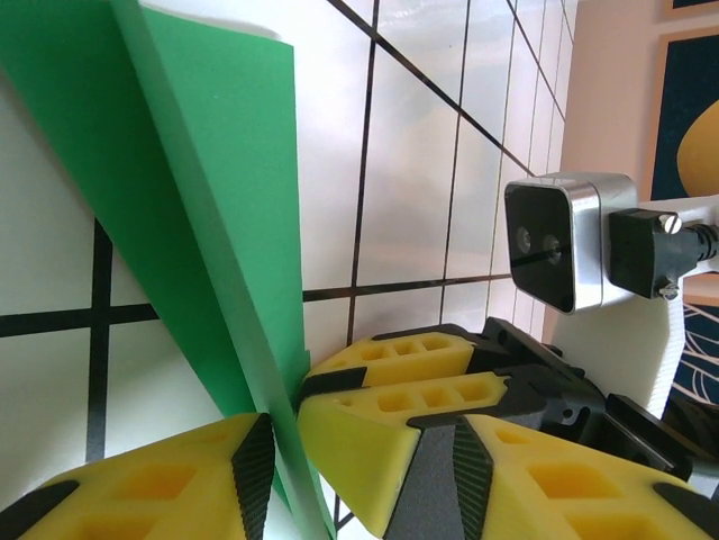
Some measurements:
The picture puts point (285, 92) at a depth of 12.5cm.
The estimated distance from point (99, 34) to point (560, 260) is 13.2cm.
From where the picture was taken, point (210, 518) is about 6.0cm away.
